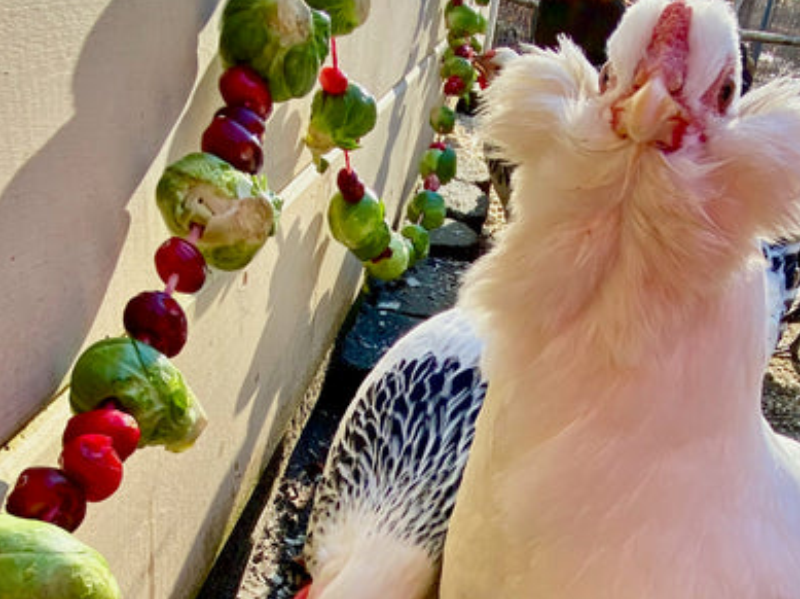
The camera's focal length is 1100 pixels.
1. Give me the depth of the brussels sprout seen at (x=17, y=589). Reply in plain English.
223 millimeters or so.
2. What does the red cranberry seen at (x=48, y=499) measure lengthwise? Reply in plain English.
Probably 17 millimeters.
3. How far is the red cranberry seen at (x=48, y=499) from me, looking through this camera? Reply in plain English.
The camera is 241 millimeters from the red cranberry seen at (x=48, y=499).
4. how far is the red cranberry seen at (x=48, y=499) from the brussels sprout seen at (x=17, y=589) in real life
Reply in plain English.
Approximately 24 millimeters.
